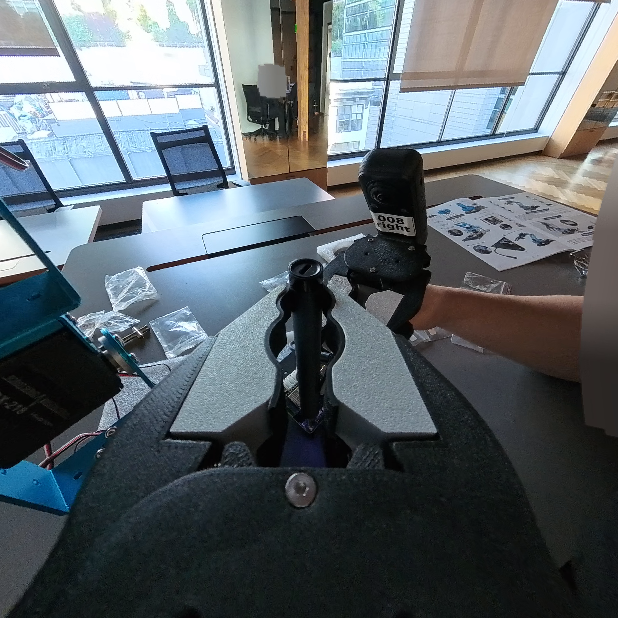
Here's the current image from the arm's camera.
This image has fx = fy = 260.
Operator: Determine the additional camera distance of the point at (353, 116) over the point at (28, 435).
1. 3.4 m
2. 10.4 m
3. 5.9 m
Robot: 1
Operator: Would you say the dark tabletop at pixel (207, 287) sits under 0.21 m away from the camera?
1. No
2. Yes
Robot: 1
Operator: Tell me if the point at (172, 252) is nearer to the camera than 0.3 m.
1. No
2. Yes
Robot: 1
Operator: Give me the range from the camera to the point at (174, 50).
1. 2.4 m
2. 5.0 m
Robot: 1
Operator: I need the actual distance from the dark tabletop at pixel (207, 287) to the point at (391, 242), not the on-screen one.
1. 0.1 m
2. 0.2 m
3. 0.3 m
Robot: 3
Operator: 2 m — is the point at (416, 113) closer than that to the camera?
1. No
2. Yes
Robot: 1
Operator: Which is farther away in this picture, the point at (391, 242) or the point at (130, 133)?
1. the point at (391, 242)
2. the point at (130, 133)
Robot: 2
